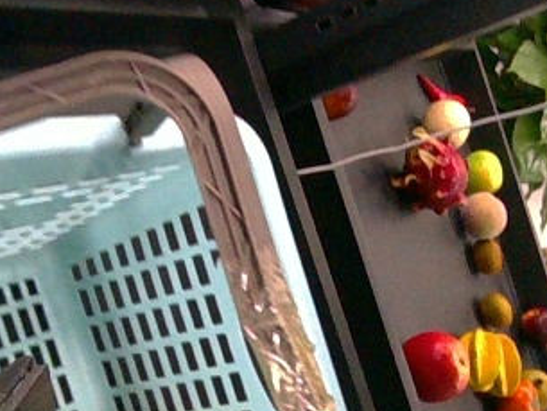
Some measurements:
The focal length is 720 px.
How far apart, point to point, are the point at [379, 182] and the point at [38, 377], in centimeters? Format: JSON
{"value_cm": 103.4}
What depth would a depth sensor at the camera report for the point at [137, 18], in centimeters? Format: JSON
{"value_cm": 64.0}
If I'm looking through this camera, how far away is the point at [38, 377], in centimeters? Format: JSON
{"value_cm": 9.5}
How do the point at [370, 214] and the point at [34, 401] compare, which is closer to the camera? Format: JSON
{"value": "point at [34, 401]"}
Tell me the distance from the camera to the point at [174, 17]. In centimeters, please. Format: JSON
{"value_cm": 67.4}
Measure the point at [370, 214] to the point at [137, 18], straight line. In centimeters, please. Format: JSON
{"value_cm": 51.5}
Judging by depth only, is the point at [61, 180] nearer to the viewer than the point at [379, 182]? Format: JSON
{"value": true}
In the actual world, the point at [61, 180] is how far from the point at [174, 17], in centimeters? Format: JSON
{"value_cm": 34.0}
